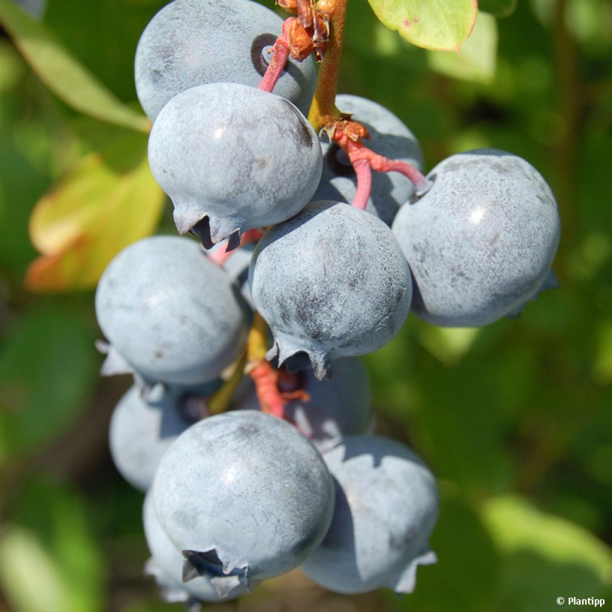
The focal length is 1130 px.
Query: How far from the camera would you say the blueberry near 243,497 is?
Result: About 9.8 centimetres
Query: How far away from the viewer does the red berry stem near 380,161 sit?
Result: About 10.1 centimetres
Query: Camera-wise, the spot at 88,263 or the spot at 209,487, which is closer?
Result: The spot at 209,487
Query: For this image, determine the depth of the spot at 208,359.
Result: About 11.1 centimetres
